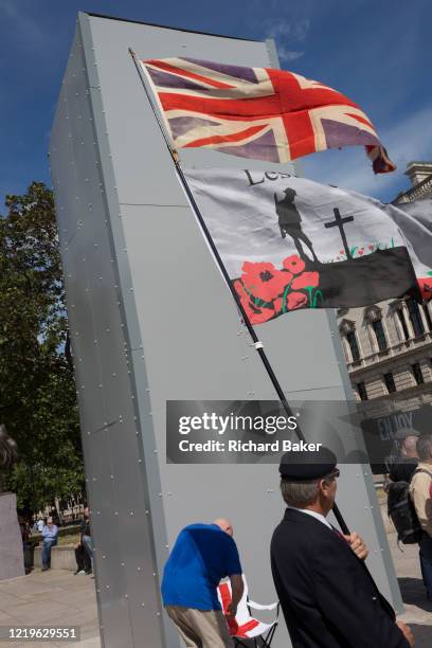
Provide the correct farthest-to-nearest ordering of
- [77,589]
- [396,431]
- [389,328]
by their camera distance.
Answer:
1. [389,328]
2. [77,589]
3. [396,431]

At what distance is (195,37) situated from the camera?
6805 mm

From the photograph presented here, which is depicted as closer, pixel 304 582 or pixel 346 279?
pixel 304 582

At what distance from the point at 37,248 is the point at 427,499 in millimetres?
25197

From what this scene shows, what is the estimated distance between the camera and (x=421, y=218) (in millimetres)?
4387

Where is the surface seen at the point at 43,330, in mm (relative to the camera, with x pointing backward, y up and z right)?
(-26484, -280, -7003)

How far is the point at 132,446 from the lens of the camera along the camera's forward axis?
5617 millimetres

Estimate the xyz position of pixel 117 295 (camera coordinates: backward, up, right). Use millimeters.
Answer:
(-5836, 252, -888)

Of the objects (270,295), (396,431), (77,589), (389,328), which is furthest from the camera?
(389,328)

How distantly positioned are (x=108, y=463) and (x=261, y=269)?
297cm

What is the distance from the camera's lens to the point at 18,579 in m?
16.8

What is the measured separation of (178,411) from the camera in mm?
5500

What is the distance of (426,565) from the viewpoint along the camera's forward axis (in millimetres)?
6660

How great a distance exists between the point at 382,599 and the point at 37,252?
27439mm

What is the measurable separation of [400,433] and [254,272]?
87.9 inches

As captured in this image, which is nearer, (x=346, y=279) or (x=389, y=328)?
(x=346, y=279)

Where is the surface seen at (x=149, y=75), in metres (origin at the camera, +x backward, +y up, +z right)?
(-4.77, 1.82, -0.48)

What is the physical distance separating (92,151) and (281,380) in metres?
2.85

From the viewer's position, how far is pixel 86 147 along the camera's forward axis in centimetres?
650

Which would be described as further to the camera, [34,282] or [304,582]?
[34,282]

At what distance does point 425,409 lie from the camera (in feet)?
16.4

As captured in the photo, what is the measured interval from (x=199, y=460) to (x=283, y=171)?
314 centimetres

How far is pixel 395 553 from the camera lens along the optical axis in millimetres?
10156
